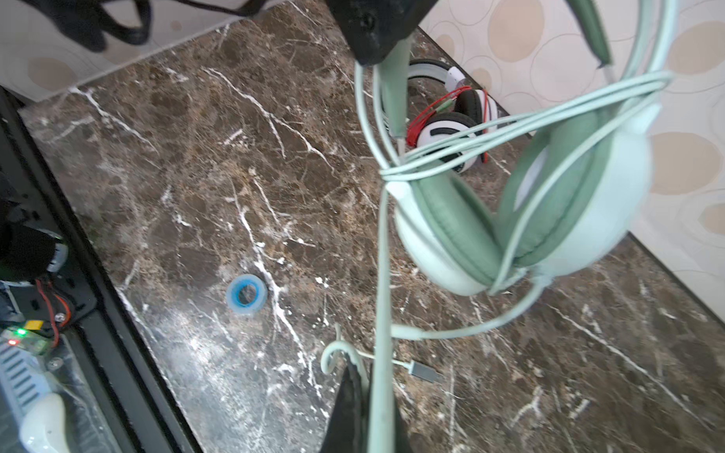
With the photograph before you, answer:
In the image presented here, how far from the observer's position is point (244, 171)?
433mm

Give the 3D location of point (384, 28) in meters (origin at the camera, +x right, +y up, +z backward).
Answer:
(0.011, 0.087, -0.124)

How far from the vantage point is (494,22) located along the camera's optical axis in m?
0.501

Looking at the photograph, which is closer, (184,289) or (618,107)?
(618,107)

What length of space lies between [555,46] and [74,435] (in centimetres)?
84.5

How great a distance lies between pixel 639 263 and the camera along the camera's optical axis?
46.1 centimetres

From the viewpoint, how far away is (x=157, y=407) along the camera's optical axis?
32.7 centimetres

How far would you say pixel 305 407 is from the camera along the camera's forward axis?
1.109 ft

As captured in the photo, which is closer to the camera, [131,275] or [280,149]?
[131,275]

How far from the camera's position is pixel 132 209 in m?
0.394

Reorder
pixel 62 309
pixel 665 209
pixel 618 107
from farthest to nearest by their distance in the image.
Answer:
pixel 665 209
pixel 62 309
pixel 618 107

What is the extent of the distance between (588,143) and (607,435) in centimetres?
44.8

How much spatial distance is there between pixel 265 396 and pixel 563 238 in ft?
1.183

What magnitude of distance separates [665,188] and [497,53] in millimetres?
369

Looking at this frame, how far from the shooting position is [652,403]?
15.19 inches

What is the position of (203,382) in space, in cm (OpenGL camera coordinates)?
(-20.0, -18.4, -33.5)

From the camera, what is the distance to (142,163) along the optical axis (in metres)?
0.418
